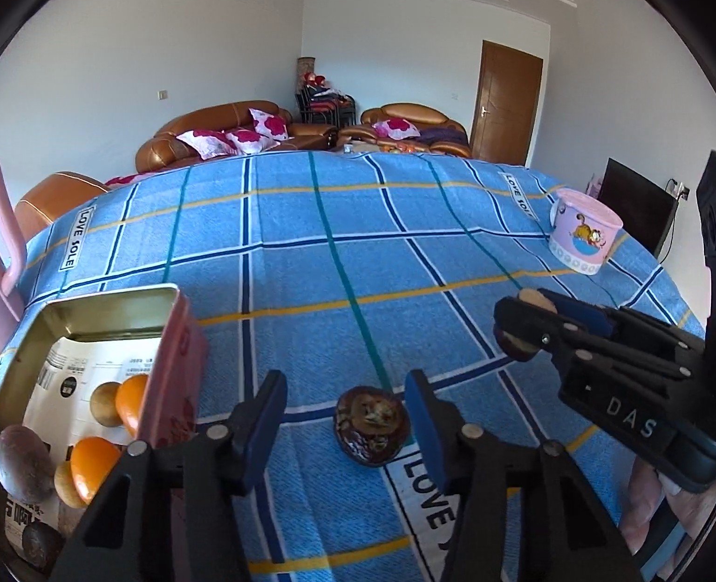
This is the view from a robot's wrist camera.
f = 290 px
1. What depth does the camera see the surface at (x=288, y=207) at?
27.8 cm.
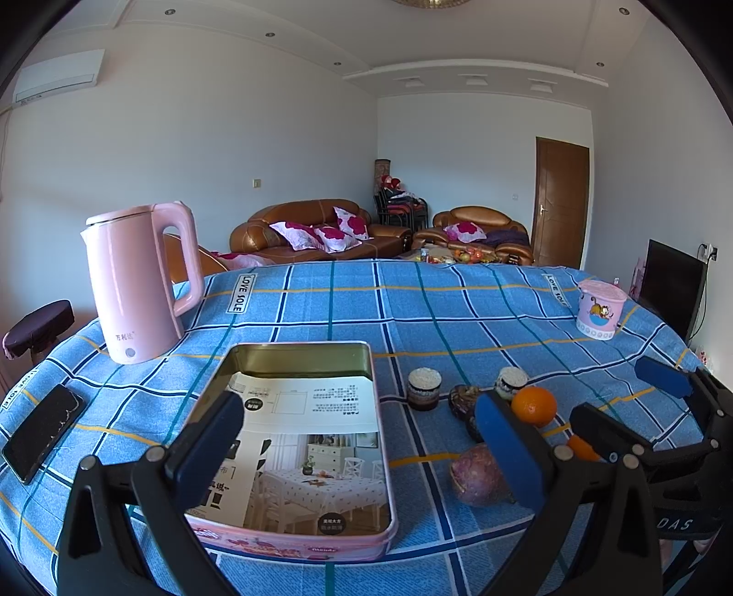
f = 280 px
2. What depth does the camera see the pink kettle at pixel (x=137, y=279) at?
29.3 cm.
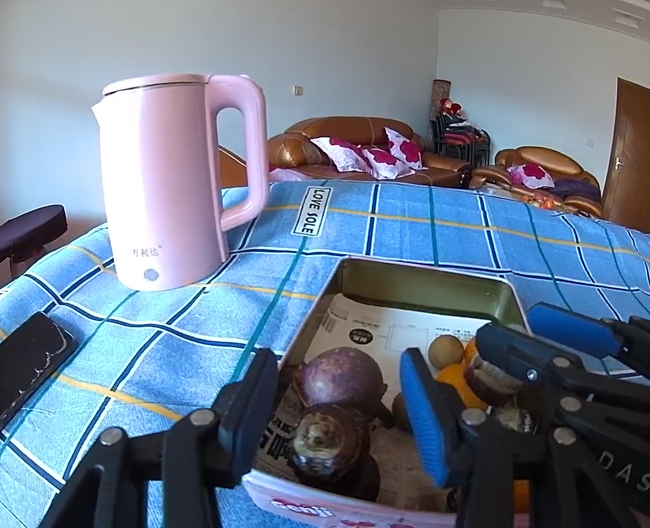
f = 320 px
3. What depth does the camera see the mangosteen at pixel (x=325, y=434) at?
11.2 cm.
